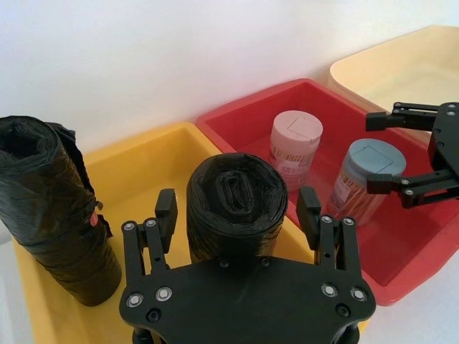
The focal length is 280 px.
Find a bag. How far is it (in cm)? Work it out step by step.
Position in the image: (233, 193)
Edge pixels: (186, 210), (287, 201)
Size in pixels = √((287 - 186)² + (210 - 201)²) = 101 px
Real size ≈ 5.1 cm
Depth = focal length × real size / size in pixels = 280 × 5.1 / 101 = 14.1 cm
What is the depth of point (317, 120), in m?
0.30
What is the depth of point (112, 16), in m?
0.21
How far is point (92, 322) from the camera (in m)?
0.23
